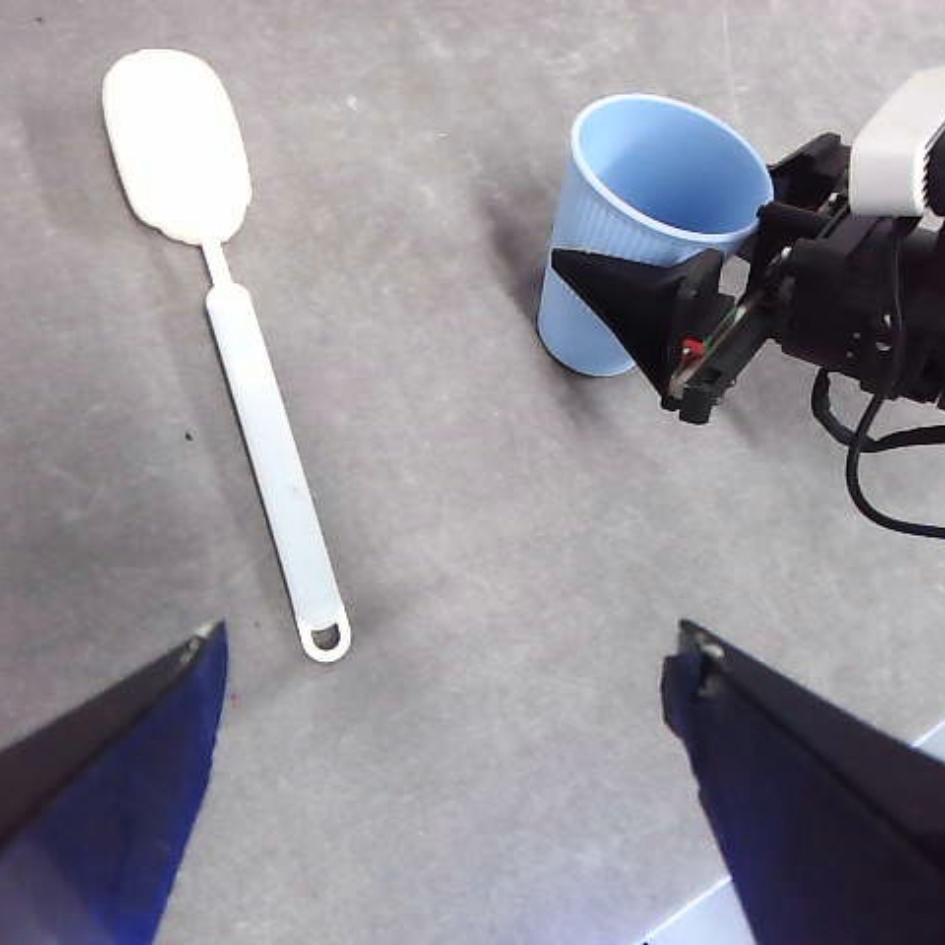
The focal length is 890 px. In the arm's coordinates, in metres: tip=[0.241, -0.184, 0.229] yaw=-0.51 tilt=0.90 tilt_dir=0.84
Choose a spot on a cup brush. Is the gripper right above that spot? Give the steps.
Cup brush: at (243, 335)
Spot straight below the gripper: (286, 846)
Offset right in the image ≈ -0.039 m
Offset up in the image ≈ 0.203 m
Image right, in the arm's axes = (cos(yaw), sin(yaw)) = (cos(-0.51), sin(-0.51)) = (0.873, -0.488)
Image up, in the arm's axes = (-sin(yaw), cos(yaw)) = (0.488, 0.873)
Move = offset right × image right + offset up × image up = -0.039 × (0.873, -0.488) + 0.203 × (0.488, 0.873) = (0.065, 0.196) m
Target = tip + move = (0.241, -0.184) + (0.065, 0.196) = (0.306, 0.012) m
Length of the move = √(0.065² + 0.196²) = 0.206 m
Lined up (within 0.02 m)? 0.206 ≥ 0.02, so no
